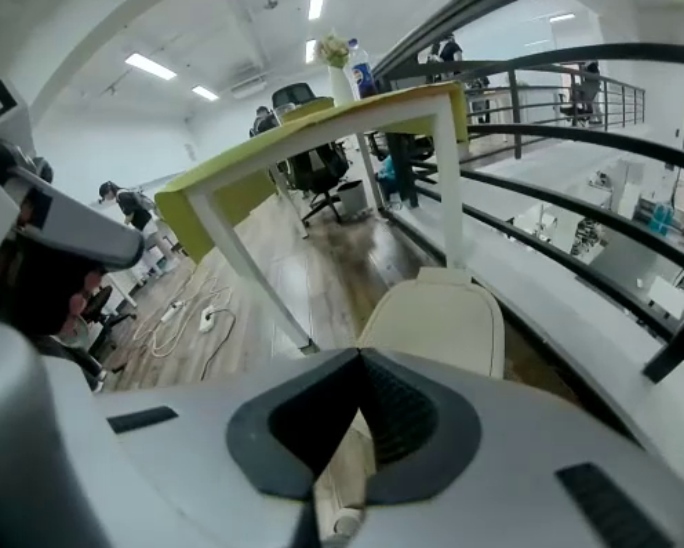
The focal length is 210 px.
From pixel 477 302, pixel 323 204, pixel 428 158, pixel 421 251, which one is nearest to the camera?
pixel 477 302

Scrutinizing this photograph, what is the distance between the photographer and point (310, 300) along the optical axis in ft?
3.677

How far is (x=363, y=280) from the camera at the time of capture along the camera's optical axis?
3.572 ft

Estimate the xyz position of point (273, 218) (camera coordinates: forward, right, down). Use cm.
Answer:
(266.8, -92.5, -72.6)

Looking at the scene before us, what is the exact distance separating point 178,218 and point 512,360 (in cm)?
102.4

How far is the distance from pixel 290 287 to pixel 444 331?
109.9cm

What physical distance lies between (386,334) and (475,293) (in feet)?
0.550

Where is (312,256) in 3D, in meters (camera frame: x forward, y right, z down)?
(1.497, -0.216, -0.128)

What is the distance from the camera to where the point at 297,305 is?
1.126 metres

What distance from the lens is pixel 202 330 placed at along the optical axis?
1217 mm

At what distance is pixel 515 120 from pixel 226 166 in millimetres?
2177

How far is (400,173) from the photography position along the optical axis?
126.6 cm

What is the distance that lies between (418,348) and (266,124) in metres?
1.749

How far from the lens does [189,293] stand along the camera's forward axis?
1.783 meters

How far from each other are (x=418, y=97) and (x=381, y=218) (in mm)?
1200

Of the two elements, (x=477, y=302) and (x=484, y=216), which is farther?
(x=484, y=216)

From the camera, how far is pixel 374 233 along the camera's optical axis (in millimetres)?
1431

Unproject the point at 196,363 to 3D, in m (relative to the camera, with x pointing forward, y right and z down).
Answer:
(1.018, -0.810, 0.514)

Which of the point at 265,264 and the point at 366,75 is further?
the point at 265,264

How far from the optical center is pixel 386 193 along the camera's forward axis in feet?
5.049

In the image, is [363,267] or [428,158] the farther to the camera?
[428,158]

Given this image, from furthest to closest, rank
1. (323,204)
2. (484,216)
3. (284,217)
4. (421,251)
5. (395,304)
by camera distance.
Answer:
1. (284,217)
2. (323,204)
3. (421,251)
4. (484,216)
5. (395,304)

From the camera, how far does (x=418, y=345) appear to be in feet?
0.949
